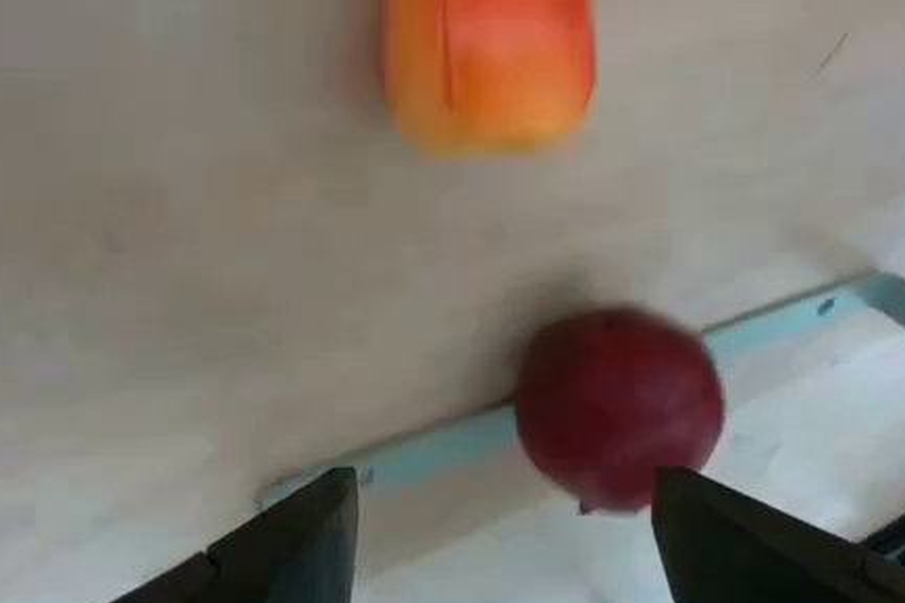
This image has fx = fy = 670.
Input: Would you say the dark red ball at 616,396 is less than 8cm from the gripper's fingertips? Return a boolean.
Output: true
